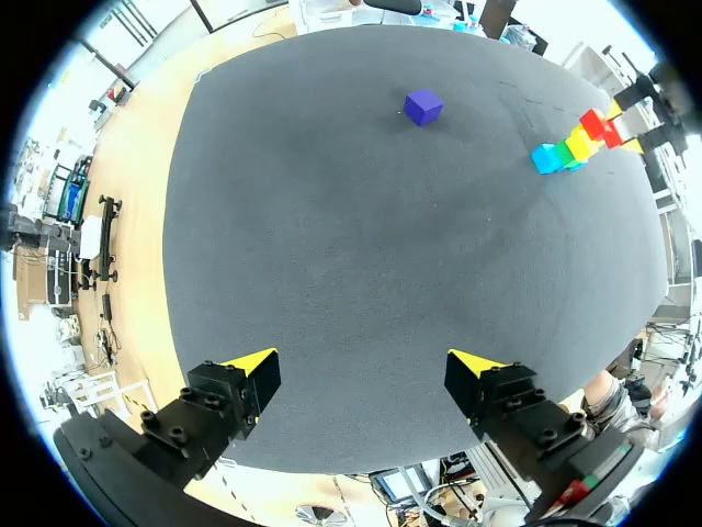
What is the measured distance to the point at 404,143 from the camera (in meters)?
0.22

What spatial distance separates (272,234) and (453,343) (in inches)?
8.36

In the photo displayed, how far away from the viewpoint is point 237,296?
8.64 inches

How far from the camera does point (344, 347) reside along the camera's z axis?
21.2cm

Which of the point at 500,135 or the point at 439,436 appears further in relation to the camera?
the point at 500,135

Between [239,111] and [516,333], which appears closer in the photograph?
[516,333]

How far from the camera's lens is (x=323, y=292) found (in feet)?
0.71

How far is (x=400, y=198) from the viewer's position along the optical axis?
22.0 cm

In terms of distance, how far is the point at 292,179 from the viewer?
0.738 feet

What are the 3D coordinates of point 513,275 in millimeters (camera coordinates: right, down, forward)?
(164, 7, 210)

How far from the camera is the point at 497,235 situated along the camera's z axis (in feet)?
0.70

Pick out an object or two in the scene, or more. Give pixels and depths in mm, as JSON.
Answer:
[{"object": "purple cube", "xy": [422, 107], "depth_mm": 196}]

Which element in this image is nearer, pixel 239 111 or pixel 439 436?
pixel 439 436

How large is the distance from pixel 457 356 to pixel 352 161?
206 millimetres

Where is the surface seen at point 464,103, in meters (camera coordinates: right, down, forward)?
(0.137, -0.219, 0.226)

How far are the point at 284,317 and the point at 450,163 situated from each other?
0.782 ft

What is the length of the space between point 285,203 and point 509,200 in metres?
0.25

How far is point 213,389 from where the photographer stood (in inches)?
2.44
